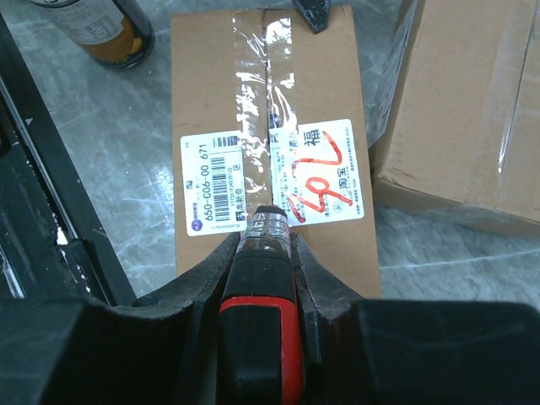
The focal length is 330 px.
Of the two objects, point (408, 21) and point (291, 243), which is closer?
point (291, 243)

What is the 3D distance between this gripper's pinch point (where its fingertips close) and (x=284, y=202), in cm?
9.8

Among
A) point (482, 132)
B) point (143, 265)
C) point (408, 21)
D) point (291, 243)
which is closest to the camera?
point (291, 243)

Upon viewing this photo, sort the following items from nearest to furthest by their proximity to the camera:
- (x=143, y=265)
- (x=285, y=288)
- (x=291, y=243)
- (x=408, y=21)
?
(x=285, y=288), (x=291, y=243), (x=408, y=21), (x=143, y=265)

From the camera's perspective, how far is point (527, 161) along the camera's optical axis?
23.1cm

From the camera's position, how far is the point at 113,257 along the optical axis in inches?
13.51

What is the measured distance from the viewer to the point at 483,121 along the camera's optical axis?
0.23 m

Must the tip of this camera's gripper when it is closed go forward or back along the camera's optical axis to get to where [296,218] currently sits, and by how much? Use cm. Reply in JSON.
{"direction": "forward", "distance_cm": 9.4}

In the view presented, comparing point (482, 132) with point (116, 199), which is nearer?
point (482, 132)

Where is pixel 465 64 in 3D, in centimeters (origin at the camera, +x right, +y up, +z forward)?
(13.8, 10.0, 24.0)

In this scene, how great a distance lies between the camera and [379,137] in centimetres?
27.2

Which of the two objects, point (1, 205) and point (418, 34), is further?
point (1, 205)

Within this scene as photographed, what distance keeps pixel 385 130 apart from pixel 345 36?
0.08 m

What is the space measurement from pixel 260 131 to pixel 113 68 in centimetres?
21.1

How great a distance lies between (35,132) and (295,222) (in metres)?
0.32

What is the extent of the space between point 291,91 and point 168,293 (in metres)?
0.21

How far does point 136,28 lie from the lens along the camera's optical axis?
321 millimetres

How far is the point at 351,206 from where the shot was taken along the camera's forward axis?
0.794 feet

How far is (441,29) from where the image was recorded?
0.24m

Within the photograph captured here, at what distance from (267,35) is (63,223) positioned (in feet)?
0.92

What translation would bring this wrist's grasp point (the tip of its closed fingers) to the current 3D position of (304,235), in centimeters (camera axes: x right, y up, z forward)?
(2.5, -0.7, 9.2)

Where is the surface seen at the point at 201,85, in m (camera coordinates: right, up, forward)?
(-0.058, 0.089, 0.257)

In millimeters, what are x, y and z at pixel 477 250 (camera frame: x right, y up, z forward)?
(200, -49, 328)

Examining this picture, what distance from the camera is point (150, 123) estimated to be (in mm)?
353

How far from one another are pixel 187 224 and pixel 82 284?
0.18m

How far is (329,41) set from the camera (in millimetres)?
260

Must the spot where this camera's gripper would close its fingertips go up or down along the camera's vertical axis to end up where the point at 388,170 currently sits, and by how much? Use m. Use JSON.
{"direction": "up", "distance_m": 0.039}
